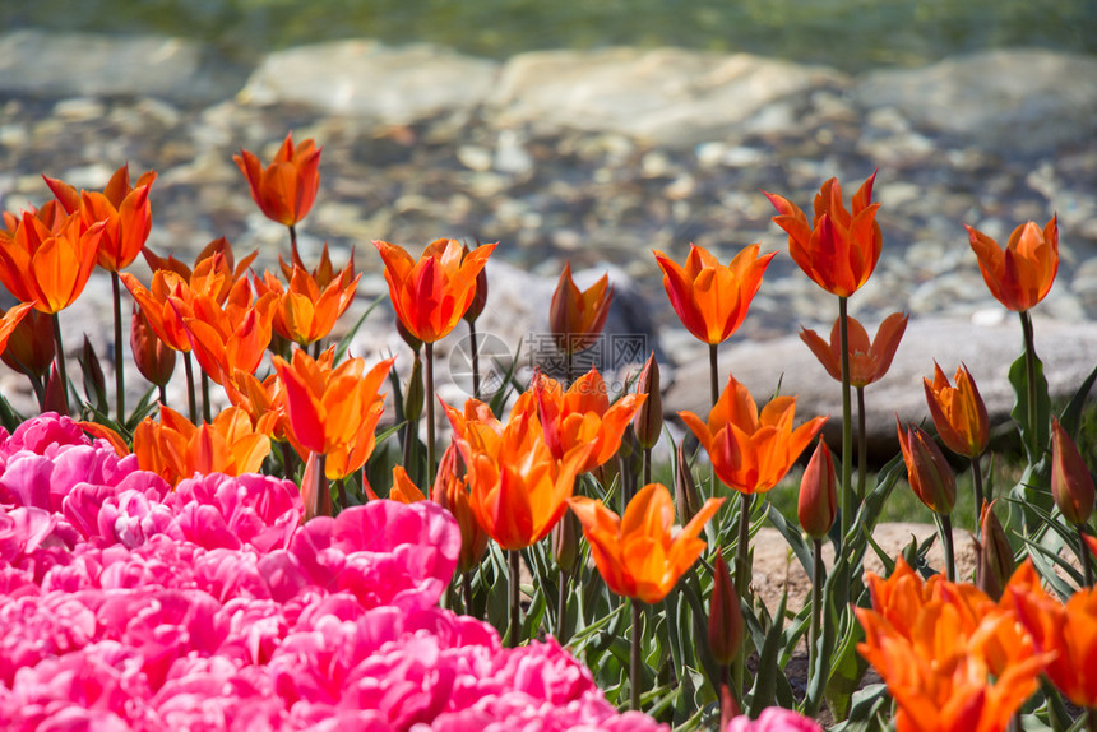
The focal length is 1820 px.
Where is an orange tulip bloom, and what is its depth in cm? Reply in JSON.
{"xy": [642, 542], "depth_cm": 84.7}
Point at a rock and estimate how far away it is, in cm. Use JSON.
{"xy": [649, 92], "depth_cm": 377.4}
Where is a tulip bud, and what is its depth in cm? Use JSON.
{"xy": [723, 615], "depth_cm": 90.6}
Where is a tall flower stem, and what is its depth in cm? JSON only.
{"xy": [846, 420], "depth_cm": 110.9}
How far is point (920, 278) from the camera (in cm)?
276.0
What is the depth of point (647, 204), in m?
3.20
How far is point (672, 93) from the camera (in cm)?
378.1
